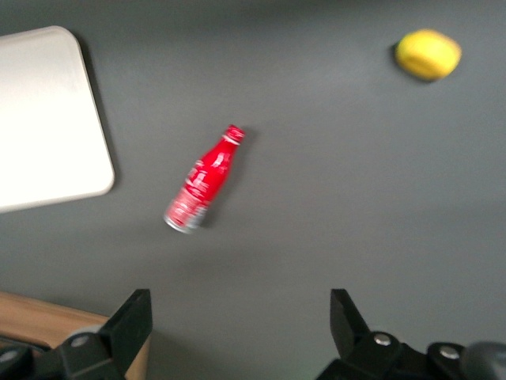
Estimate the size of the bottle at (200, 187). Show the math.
True size ≈ 19.1 cm
Edge pixels: (175, 229), (237, 127)
Apparent size = sqrt((237 - 175)^2 + (229 - 127)^2) = 119 px
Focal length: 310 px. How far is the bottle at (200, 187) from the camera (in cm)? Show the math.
Depth = focal length * true size / apparent size = 310 * 19.1 / 119 = 49.8 cm
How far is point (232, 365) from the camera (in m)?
0.582
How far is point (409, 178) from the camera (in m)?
0.481
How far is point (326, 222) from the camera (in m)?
0.506
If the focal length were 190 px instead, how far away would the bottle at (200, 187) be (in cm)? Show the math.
Depth = focal length * true size / apparent size = 190 * 19.1 / 119 = 30.5 cm
